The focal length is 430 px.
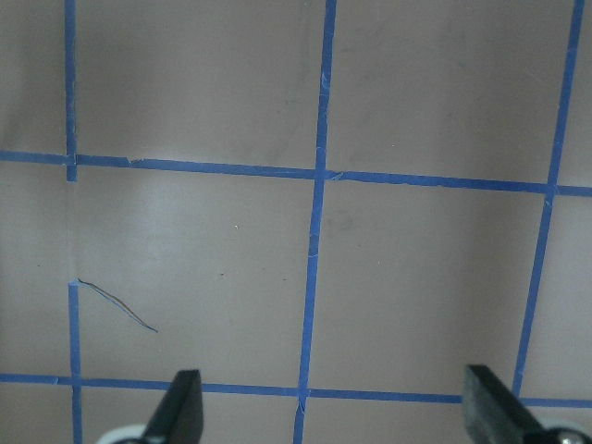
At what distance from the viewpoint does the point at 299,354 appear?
1.531 feet

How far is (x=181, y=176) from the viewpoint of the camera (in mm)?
430

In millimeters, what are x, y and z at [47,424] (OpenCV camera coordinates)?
(-277, 224, 474)

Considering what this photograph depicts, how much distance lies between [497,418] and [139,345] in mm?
416

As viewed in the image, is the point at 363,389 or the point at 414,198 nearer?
the point at 414,198

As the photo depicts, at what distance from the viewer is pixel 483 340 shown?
469 mm

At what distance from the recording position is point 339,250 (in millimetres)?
447

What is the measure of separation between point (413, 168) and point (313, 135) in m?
0.11

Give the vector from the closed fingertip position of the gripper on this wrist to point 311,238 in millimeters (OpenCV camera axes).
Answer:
(2, -41, 284)

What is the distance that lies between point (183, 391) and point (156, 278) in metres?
0.34

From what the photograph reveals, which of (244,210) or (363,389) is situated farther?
(363,389)

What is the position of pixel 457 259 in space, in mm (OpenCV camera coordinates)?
(167, 39, 452)

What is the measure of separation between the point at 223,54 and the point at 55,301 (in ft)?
1.01

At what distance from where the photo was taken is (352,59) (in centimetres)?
41.4

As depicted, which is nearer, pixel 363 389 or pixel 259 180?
pixel 259 180

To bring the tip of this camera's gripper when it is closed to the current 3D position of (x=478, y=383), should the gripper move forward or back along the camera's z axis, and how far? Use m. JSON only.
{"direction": "back", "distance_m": 0.028}

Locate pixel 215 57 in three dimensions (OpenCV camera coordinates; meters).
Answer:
(-0.079, -0.157, 0.411)

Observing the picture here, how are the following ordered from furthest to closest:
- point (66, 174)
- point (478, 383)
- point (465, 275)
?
point (465, 275)
point (66, 174)
point (478, 383)

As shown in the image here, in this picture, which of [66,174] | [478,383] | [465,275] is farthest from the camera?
[465,275]

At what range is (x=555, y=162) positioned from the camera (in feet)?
1.43

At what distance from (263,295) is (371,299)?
0.12 m

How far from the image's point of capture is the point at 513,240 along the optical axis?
1.476 ft

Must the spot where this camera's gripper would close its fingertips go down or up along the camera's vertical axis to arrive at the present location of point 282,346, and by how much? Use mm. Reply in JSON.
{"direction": "down", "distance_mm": 77}

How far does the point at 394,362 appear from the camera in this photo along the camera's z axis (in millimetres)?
471

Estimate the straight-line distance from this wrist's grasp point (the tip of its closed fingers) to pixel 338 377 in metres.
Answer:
0.33

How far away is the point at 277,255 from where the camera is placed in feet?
1.47

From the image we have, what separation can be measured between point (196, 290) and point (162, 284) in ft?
0.12
